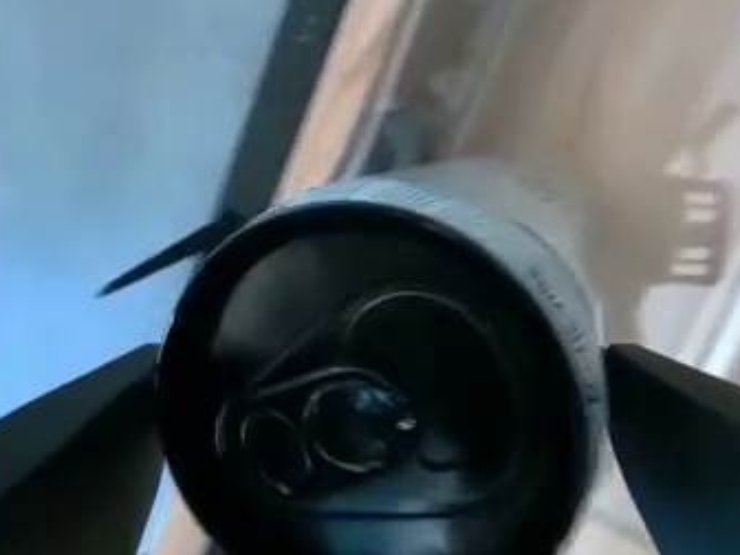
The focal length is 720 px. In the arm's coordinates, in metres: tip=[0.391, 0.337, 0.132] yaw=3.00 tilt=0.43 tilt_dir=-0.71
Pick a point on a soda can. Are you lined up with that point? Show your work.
Soda can: at (373, 430)
Where the gripper would land: (399, 380)
Gap right in the image ≈ 0.004 m
Gap up in the image ≈ 0.001 m
Image right, in the arm's axes = (cos(yaw), sin(yaw)) = (cos(3.00), sin(3.00)) = (-0.990, 0.141)
Image up, in the arm's axes = (-sin(yaw), cos(yaw)) = (-0.141, -0.990)
Move = gap right × image right + gap up × image up = 0.004 × (-0.990, 0.141) + 0.001 × (-0.141, -0.990) = (-0.004, 0.000) m
Target = tip + move = (0.391, 0.337) + (-0.004, 0.000) = (0.387, 0.337) m
Length of the move = √((-0.004)² + 0.000²) = 0.004 m
Lined up (within 0.02 m)? 0.004 < 0.02, so yes
